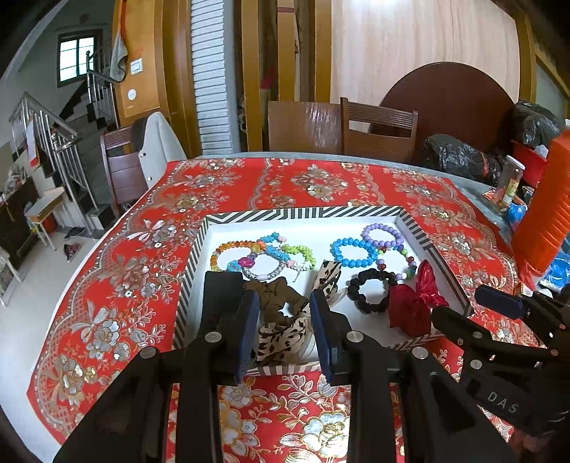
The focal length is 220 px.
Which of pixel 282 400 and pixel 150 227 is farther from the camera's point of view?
pixel 150 227

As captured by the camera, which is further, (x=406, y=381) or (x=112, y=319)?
(x=112, y=319)

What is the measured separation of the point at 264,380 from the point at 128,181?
43.65 inches

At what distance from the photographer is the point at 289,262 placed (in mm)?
288

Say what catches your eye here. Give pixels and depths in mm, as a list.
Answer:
- brown scrunchie [276,301]: 218 mm
- leopard-print bow [281,335]: 171 mm
- striped tray [303,212]: 333 mm

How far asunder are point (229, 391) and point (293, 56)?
117.3 cm

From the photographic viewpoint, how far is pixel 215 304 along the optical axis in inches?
8.09

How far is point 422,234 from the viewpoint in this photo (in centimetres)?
28.8

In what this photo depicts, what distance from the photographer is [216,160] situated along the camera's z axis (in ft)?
1.853

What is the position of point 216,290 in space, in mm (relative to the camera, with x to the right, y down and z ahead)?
(-73, 54, 219)

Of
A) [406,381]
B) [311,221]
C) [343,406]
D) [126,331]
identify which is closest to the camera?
[406,381]

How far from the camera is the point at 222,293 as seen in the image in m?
0.218

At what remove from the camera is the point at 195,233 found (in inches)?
13.57

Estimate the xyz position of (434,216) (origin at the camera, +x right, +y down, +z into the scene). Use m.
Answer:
(0.318, -0.050, 0.389)

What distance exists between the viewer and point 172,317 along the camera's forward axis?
226mm

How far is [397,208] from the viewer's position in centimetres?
34.1

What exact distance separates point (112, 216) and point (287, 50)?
2.135 meters

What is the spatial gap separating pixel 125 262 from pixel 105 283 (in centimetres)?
5.3
